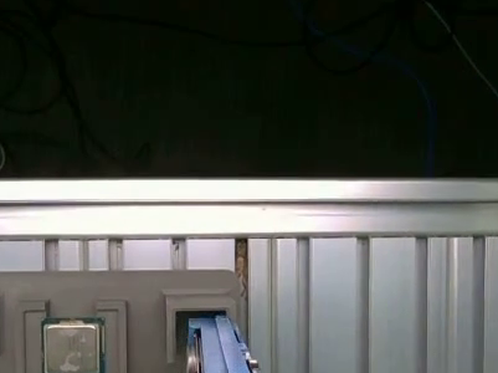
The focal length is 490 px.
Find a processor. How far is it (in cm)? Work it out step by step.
Position in the image: (72, 348)
Edge pixels: (43, 350), (103, 348)
Apparent size = sqrt((103 - 43)^2 + (350 - 348)^2) = 60 px
True size ≈ 3.5 cm
Distance = focal length * true size / apparent size = 490 * 3.5 / 60 = 28.6 cm
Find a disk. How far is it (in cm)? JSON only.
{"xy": [219, 371], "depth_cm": 16.6}
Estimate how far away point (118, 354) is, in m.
0.292
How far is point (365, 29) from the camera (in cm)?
114.9
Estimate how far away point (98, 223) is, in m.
0.307
